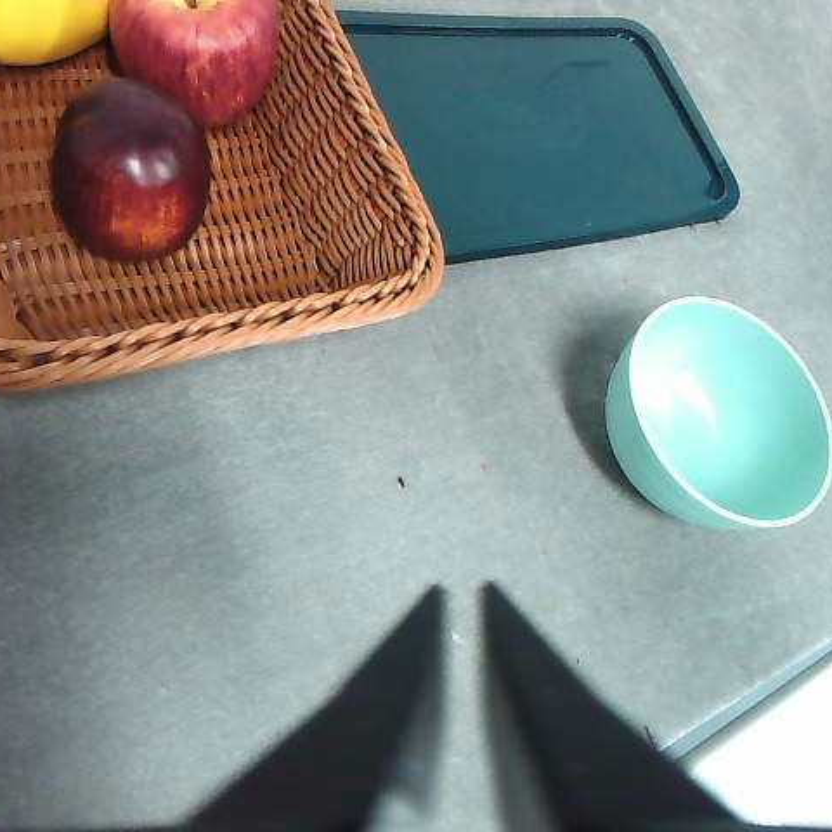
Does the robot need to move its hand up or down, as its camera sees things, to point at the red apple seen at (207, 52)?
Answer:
Up.
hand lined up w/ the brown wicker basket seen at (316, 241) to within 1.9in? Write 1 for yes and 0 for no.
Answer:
0
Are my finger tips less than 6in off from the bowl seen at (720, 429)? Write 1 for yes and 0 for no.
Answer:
0
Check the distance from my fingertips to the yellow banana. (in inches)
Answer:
Approx. 12.3in.
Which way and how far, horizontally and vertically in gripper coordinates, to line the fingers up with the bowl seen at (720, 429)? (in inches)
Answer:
Right: 5.6in, down: 3.6in.
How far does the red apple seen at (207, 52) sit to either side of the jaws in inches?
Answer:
Left: 4.1in.
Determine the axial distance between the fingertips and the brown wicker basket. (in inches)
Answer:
Approx. 10.7in.
